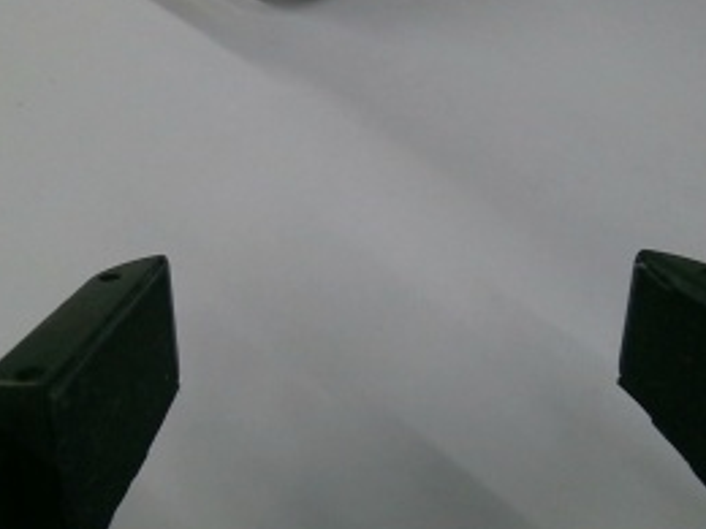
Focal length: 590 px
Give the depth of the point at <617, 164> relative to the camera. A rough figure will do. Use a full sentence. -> The point at <617, 164> has a depth from the camera of 19 cm.
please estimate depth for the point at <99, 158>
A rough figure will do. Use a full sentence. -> The z-distance from the camera to the point at <99, 158> is 17 cm.
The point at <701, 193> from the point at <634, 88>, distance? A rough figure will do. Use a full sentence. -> The point at <634, 88> lies at a distance from the point at <701, 193> of about 5 cm.
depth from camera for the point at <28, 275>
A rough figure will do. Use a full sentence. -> The point at <28, 275> is at a depth of 14 cm.
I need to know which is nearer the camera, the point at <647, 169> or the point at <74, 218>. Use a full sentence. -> Of the point at <647, 169> and the point at <74, 218>, nearest the camera position is the point at <74, 218>.
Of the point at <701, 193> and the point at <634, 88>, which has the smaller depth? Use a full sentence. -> The point at <701, 193> and the point at <634, 88> differ in depth, and the closer of them is the point at <701, 193>.
